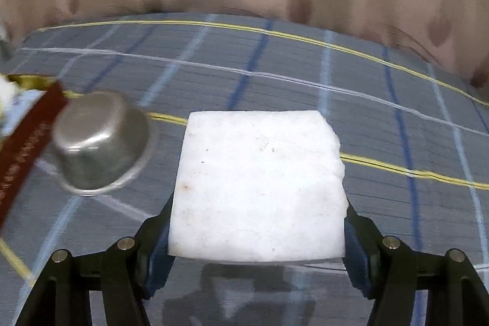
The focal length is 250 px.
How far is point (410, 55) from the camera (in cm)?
38.8
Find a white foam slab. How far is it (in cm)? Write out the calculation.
Position in the image: (260, 183)
Opposite edges: (174, 187), (343, 187)
Size in the image = 343 - 174 = 169 px
True size ≈ 7.0 cm
Depth = focal length · true size / size in the image = 250 · 7.0 / 169 = 10.4 cm
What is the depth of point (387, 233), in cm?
17.8
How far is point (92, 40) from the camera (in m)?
0.383
